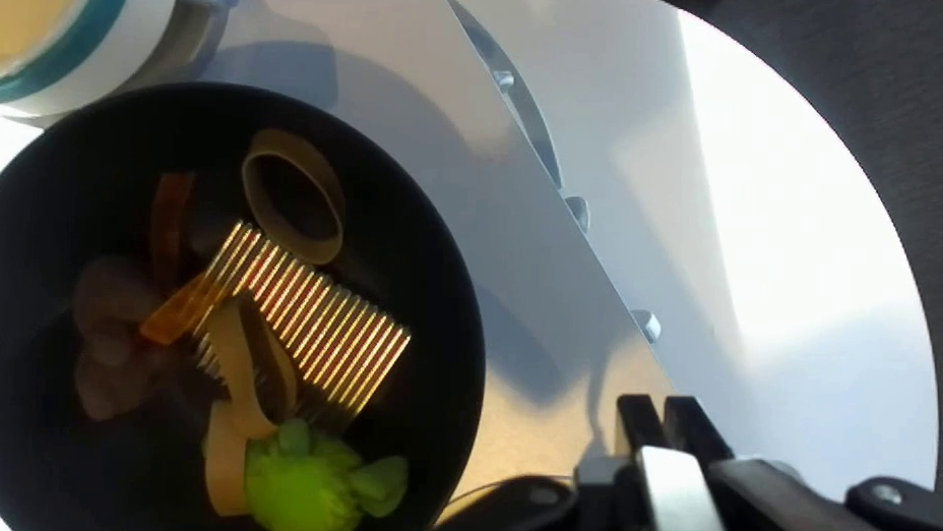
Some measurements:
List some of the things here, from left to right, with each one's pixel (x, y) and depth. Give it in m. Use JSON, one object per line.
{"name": "tan rubber band", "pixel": [225, 447], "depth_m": 0.260}
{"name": "tan rubber band", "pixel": [244, 347], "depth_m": 0.265}
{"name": "tan rubber band", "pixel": [299, 153], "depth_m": 0.243}
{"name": "metal spring", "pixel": [342, 347], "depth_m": 0.285}

